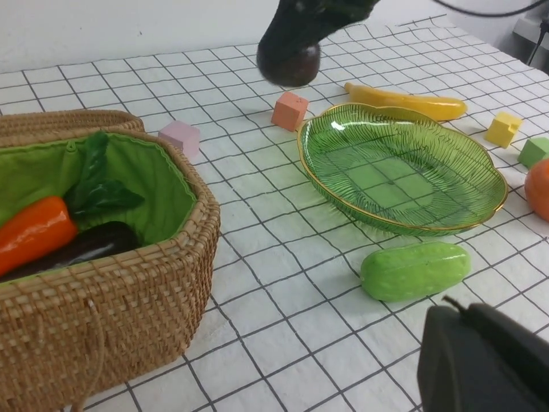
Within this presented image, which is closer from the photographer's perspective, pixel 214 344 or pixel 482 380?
pixel 482 380

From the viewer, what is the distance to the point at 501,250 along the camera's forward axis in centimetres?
59.1

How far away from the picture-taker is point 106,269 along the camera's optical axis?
1.029 feet

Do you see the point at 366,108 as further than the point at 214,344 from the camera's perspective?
Yes

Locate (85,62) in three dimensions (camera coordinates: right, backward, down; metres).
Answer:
(-0.279, -0.760, -0.213)

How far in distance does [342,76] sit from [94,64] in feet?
1.280

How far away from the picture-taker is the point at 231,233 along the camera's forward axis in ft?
1.765

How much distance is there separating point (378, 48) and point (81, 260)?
0.733m

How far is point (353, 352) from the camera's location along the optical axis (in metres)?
0.448

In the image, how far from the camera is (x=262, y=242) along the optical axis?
21.07 inches

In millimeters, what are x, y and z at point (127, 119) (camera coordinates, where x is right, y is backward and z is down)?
(-155, -542, -91)

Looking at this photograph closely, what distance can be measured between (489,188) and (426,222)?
0.089 m

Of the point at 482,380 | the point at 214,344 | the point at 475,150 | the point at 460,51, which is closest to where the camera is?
the point at 482,380

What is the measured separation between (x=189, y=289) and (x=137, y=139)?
0.141 meters

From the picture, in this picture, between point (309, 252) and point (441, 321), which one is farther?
point (309, 252)

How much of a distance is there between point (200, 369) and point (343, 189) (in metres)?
0.304

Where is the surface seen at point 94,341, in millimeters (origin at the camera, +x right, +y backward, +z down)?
(-115, -326, 86)

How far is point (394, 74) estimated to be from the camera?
2.928ft

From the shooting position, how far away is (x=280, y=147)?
0.674m

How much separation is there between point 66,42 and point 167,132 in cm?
25.9

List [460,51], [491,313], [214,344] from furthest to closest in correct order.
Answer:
1. [460,51]
2. [214,344]
3. [491,313]

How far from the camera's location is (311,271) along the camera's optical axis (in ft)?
1.686

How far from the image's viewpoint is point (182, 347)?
407 millimetres
